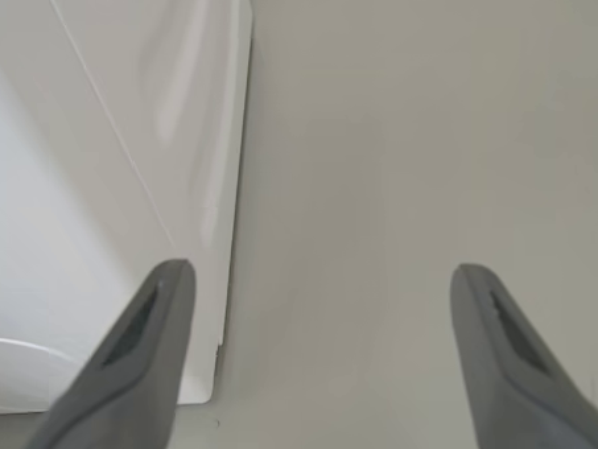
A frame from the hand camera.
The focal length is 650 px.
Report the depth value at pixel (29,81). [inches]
8.4 inches
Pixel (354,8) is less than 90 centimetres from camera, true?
yes
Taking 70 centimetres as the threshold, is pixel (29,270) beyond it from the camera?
no
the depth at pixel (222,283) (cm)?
44.1 centimetres
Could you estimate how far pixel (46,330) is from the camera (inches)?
12.9 inches
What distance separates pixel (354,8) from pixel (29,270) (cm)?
46.9 centimetres
